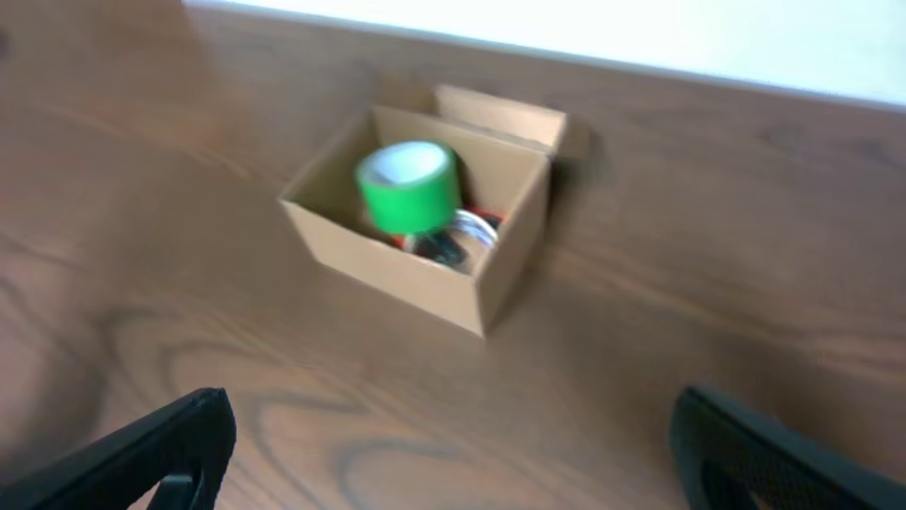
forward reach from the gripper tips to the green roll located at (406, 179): 330 millimetres
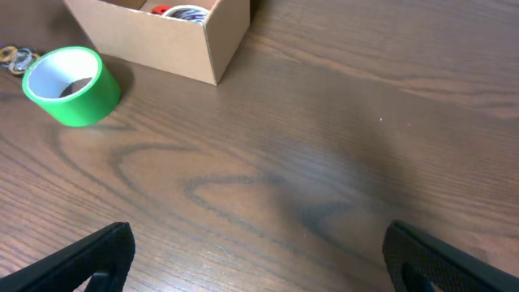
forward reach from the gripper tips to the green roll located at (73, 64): 279 millimetres
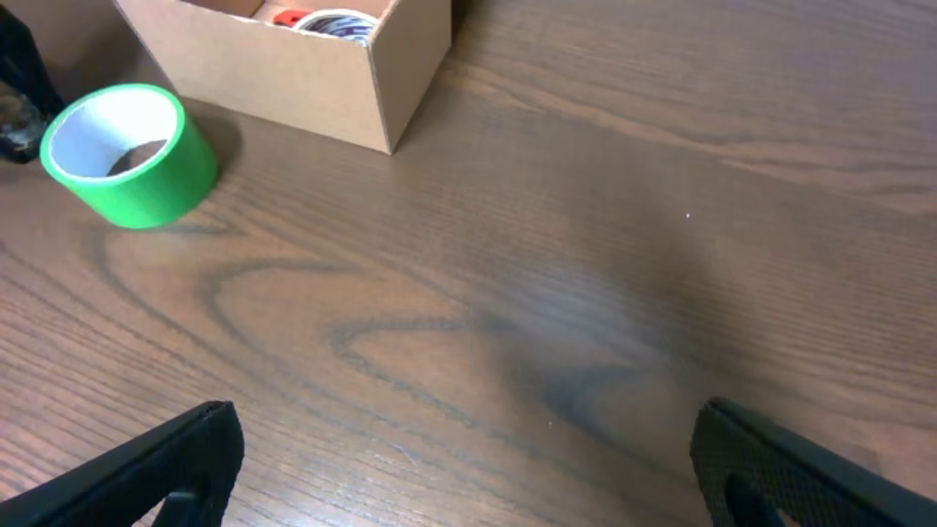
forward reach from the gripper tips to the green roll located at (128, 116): 277 millimetres
